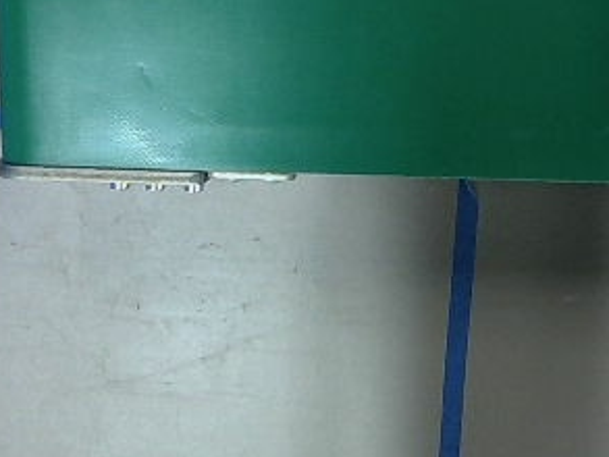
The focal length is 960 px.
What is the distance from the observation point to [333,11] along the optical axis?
1.169 ft

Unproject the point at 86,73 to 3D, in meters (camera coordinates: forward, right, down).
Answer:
(0.367, -0.081, -0.058)

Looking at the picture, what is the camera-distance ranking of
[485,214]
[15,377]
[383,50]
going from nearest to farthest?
[383,50] → [485,214] → [15,377]

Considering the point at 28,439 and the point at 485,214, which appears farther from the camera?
the point at 28,439

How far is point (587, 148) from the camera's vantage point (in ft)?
1.18

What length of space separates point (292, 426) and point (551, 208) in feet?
0.53

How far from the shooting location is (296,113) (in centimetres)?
36.4

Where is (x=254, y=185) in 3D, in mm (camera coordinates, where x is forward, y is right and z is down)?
(443, -23, -20)

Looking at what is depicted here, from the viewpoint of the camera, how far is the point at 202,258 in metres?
0.45

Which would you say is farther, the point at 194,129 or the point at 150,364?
the point at 150,364

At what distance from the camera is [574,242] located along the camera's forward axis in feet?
1.44

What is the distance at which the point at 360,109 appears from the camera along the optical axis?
36.2cm

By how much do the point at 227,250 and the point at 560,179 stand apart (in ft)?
0.53

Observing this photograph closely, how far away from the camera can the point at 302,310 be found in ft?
1.49

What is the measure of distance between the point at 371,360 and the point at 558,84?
168 mm

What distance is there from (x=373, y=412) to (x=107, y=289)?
0.454 feet

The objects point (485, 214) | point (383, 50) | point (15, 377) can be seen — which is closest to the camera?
point (383, 50)

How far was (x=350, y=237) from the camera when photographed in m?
0.45

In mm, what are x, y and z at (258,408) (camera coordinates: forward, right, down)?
(467, -22, 86)

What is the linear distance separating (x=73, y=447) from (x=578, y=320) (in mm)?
250

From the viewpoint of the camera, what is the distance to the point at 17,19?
1.198ft

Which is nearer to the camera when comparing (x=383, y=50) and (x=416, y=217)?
(x=383, y=50)

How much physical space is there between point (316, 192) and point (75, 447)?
172 mm
